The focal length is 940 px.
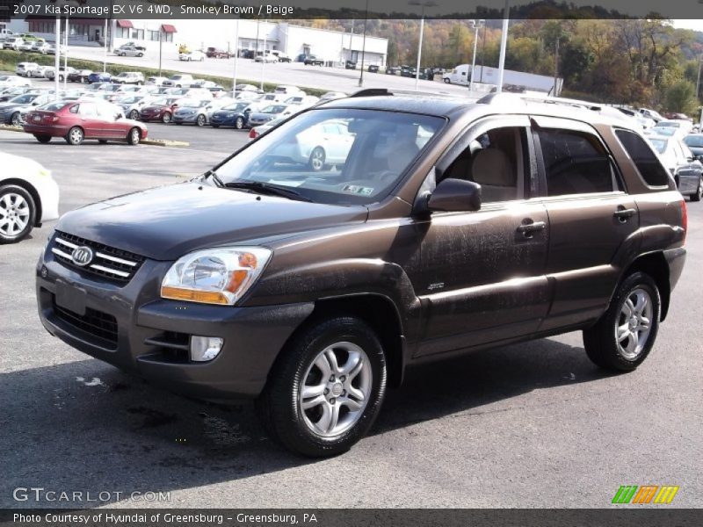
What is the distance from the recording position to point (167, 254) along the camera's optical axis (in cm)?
447

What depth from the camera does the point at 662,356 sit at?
301 inches

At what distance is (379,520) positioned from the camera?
13.5ft

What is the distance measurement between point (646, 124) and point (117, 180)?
46.6 metres

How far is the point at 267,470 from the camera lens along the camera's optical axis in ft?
15.1

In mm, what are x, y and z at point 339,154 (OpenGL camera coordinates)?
(-71, 655, -5621)

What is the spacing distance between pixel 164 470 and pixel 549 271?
2730mm

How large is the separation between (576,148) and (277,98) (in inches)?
2187

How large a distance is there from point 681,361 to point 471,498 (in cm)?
369

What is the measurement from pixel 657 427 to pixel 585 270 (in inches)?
43.3

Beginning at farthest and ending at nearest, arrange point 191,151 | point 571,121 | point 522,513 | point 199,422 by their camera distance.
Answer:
point 191,151 → point 571,121 → point 199,422 → point 522,513

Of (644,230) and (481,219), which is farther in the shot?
(644,230)

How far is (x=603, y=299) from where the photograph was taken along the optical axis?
6.41 metres

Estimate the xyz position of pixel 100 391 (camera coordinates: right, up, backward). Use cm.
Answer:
(-150, -76, -561)

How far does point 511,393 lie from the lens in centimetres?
631

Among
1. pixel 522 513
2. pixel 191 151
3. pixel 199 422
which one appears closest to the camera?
pixel 522 513

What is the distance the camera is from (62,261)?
5.04 meters

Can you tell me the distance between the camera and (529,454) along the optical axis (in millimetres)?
5137

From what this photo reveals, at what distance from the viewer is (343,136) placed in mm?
5758

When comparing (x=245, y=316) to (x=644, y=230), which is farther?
(x=644, y=230)

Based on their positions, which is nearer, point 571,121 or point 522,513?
point 522,513

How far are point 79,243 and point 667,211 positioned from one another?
427 centimetres

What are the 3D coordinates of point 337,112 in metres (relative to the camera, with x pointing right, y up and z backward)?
(-0.09, 0.97, -6.02)
